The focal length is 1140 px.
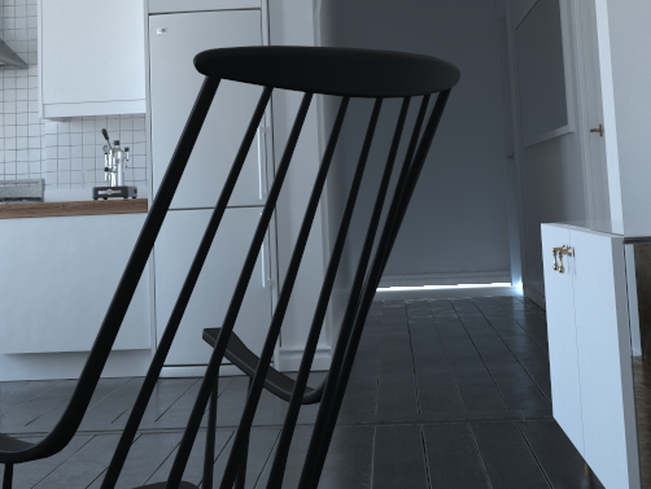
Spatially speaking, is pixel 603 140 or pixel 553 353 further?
pixel 603 140

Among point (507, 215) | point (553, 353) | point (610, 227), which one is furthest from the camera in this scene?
point (507, 215)

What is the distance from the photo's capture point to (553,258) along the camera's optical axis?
3.53 metres

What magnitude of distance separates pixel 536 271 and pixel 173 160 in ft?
25.0

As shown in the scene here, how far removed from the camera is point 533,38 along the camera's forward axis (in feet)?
25.2

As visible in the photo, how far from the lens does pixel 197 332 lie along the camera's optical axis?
574 centimetres

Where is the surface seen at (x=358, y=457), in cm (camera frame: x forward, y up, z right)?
(389, -68, 11)

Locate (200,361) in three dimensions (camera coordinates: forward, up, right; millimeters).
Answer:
(5742, -557, -611)

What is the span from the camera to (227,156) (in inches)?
224

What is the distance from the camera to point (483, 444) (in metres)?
4.01

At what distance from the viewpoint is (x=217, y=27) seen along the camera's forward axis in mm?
5668

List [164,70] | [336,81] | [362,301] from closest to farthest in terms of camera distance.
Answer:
[336,81] < [362,301] < [164,70]

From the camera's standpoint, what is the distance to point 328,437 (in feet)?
5.10

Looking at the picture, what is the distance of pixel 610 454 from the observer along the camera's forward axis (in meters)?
2.79

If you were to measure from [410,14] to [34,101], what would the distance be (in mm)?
4772

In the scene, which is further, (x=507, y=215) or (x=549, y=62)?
(x=507, y=215)

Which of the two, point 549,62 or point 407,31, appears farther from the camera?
point 407,31

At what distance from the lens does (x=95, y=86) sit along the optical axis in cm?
606

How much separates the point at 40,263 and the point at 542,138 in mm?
3427

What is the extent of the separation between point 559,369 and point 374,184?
7.06 metres

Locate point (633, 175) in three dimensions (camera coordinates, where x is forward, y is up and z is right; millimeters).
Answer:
(4222, 254, 1134)

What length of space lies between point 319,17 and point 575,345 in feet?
10.3

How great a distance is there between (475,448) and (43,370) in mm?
2717
